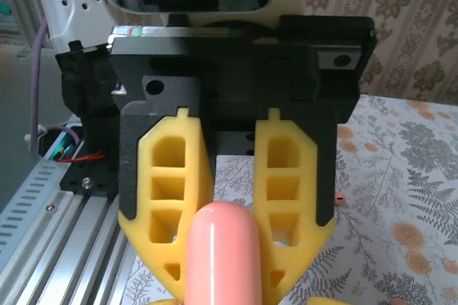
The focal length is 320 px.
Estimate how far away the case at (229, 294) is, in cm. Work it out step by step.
Actual span ≈ 2.0 cm
Opposite edges: (185, 294), (261, 294)
Span in pixels = 261 - 185 = 76 px
Distance = focal length · actual span / span in pixels = 320 · 2.0 / 76 = 8.4 cm
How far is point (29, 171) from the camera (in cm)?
41.4
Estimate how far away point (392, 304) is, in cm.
32.2
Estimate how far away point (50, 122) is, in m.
0.49
